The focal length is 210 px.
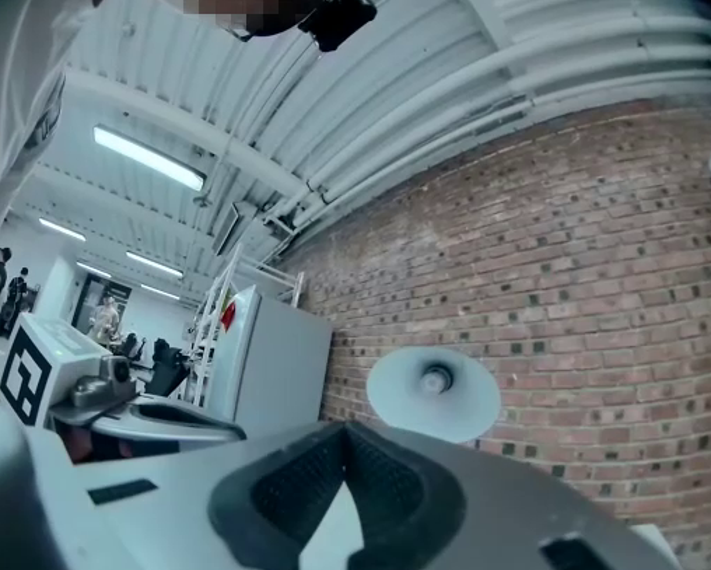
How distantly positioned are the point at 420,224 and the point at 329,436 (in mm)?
1295

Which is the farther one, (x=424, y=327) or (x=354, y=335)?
(x=354, y=335)

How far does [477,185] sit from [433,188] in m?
0.30

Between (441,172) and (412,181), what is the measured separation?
236mm

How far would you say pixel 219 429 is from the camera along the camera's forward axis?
4.48 inches

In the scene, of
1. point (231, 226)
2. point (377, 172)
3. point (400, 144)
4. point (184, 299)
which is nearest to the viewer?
point (400, 144)

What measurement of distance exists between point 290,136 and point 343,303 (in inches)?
60.35

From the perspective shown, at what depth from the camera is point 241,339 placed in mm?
860

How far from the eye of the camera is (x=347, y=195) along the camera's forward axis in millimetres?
1618

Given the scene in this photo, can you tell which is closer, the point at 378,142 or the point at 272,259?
the point at 378,142

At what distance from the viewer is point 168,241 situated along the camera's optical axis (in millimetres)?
3171

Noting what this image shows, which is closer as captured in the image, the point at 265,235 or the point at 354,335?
the point at 354,335

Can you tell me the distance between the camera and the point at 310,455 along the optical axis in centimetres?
6.3

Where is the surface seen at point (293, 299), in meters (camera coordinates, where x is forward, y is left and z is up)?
(1.784, 0.548, -0.118)

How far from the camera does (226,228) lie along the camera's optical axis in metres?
2.35

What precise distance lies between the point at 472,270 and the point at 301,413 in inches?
44.51

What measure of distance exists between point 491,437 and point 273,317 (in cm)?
108.3

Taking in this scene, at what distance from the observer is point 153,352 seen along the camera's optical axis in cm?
455.2

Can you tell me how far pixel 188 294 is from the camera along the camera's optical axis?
513.0cm

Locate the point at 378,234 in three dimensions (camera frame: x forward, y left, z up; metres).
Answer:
(1.467, -0.163, 0.357)

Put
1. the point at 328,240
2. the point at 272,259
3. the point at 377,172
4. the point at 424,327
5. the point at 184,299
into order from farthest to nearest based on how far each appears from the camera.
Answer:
the point at 184,299
the point at 272,259
the point at 328,240
the point at 377,172
the point at 424,327

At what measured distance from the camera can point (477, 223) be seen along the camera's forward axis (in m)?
0.96

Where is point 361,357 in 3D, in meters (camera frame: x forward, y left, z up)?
(1.122, -0.038, -0.407)
